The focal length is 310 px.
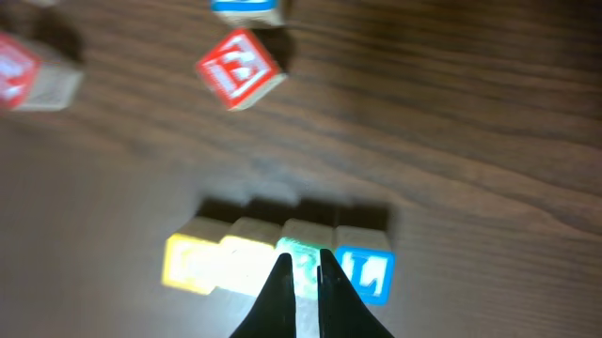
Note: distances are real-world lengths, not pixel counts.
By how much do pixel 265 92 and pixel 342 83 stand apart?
0.044m

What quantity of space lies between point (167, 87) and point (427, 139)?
157 millimetres

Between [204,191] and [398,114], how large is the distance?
0.415 ft

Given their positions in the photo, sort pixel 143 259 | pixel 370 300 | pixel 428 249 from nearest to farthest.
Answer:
pixel 370 300 < pixel 428 249 < pixel 143 259

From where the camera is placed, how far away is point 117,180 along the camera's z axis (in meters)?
0.199

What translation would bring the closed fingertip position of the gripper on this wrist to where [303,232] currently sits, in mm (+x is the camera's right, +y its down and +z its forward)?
(3, 2, 79)

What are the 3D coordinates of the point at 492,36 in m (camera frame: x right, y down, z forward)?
(0.104, -0.071, 0.162)

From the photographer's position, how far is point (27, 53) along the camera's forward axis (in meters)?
0.161

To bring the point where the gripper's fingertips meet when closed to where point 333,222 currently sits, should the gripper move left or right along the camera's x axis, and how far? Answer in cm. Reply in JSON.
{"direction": "right", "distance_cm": 2.2}

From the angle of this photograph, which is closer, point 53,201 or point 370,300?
point 370,300

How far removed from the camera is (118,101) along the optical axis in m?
0.190

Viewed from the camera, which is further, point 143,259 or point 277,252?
point 143,259

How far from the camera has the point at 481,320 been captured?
7.39 inches

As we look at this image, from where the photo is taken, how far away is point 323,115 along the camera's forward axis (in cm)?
17.8

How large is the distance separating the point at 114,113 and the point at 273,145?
10.4cm

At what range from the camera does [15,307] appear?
22.4 cm

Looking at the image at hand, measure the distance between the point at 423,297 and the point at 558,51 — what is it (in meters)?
0.157

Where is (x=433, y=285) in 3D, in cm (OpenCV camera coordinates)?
(8.4, 7.3, 18.8)

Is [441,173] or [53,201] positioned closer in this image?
[441,173]

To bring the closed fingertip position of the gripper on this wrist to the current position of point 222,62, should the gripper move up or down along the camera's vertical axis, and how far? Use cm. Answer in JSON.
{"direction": "up", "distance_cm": 8.7}

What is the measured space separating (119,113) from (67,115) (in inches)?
1.45

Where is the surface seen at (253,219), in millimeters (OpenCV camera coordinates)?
(-28, 33, 193)

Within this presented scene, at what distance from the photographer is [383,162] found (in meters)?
0.179

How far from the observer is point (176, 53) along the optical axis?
0.596ft

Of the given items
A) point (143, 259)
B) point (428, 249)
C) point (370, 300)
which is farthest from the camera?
point (143, 259)

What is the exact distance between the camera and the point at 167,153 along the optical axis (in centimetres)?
19.2

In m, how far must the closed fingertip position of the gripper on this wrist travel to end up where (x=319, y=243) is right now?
0.071
